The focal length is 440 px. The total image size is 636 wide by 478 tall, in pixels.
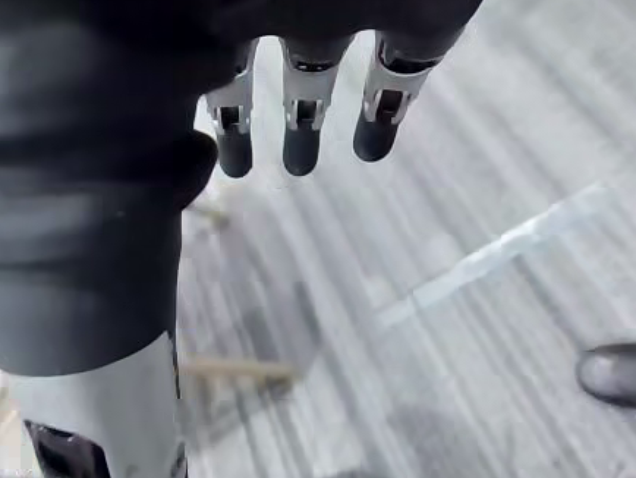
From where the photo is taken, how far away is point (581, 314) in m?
0.607

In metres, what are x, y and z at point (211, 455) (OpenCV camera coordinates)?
(-0.214, 0.439, 0.849)

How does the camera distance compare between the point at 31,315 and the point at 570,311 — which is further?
the point at 570,311

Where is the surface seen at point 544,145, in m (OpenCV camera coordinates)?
(0.313, -0.128, 0.688)

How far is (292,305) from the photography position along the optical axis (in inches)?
33.20

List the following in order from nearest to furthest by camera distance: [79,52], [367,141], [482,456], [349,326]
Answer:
[79,52]
[367,141]
[482,456]
[349,326]

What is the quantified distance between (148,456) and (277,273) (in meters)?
0.818

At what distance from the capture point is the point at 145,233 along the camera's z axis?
0.192ft

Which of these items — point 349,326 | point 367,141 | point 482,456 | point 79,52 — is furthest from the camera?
point 349,326

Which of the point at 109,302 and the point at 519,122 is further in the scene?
the point at 519,122

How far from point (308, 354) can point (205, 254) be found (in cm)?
38.4

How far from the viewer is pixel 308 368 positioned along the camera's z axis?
78.5 cm

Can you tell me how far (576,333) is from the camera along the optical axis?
603 mm

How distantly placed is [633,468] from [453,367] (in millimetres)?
219

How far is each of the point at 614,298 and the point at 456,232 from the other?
211 mm

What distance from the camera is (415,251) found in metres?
0.740

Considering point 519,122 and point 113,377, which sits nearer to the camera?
point 113,377

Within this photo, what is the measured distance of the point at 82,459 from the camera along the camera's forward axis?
2.55 inches

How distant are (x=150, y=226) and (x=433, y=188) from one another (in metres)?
0.729

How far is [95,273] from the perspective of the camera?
56 millimetres

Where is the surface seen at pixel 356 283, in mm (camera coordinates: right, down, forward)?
(65, 78, 779)

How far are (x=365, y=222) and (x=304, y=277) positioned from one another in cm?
15.5

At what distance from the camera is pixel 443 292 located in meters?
0.697
